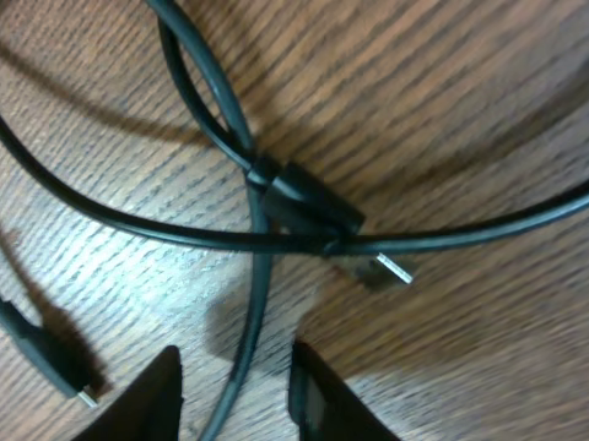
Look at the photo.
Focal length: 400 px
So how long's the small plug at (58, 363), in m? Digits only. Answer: 0.040
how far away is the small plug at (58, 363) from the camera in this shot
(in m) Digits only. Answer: 0.116
